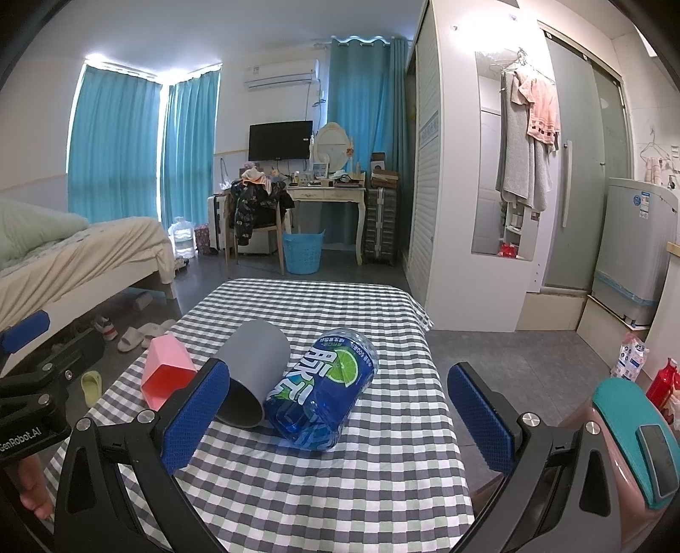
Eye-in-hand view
- grey cup in frame: Y
- bottle position in the image: column 322, row 396
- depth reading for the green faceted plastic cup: not in view
- depth reading for the pink cup: 19.0 centimetres
